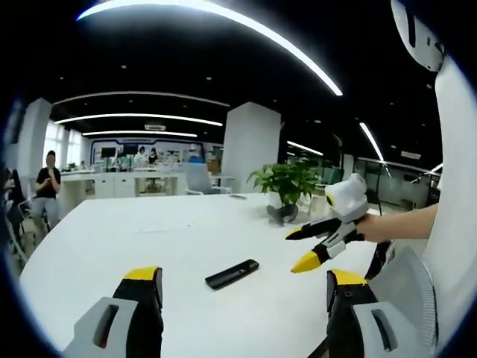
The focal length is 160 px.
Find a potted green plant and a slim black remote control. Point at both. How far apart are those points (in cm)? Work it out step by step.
Potted green plant: at (287, 183), depth: about 78.0 cm
Slim black remote control: at (232, 274), depth: about 33.6 cm
Difference in the image plane: about 33.9 cm
Depth difference = 78.0 - 33.6 = 44.4 cm
Total distance = sqrt(difference in the image plane^2 + depth difference^2) = sqrt(33.9^2 + 44.4^2) = 55.9 cm
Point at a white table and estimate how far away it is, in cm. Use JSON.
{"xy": [150, 239], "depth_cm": 44.7}
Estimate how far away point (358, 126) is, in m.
2.953
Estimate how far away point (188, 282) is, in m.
0.298
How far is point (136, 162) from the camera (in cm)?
383.5
